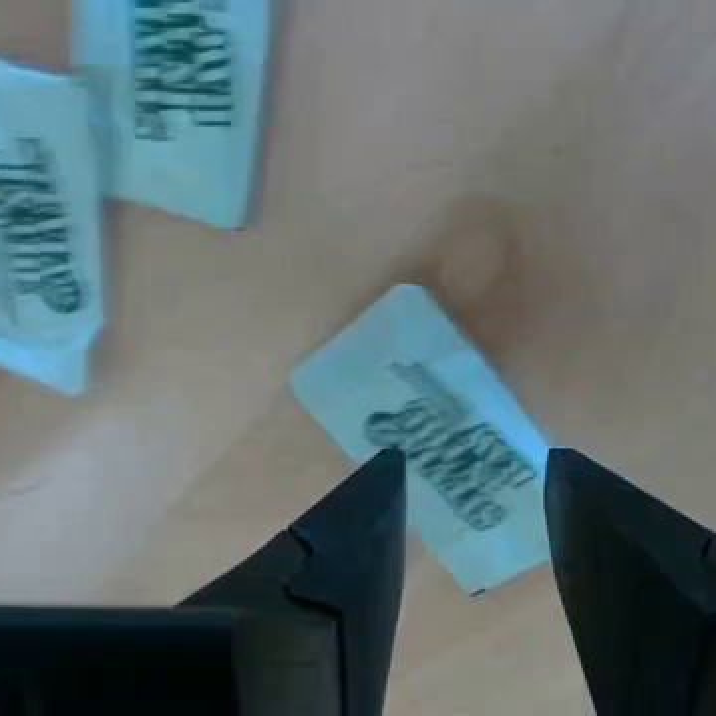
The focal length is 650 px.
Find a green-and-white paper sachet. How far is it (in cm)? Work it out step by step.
Position in the image: (16, 138)
Opposite edges: (8, 65), (47, 384)
Apparent size = √((47 − 8)² + (384 − 65)²) = 321 px
Physical size ≈ 6.2 cm
Depth = focal length × physical size ÷ apparent size = 650 × 6.2 ÷ 321 = 12.6 cm
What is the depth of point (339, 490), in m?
0.087
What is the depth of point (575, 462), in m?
0.099
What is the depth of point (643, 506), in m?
0.082
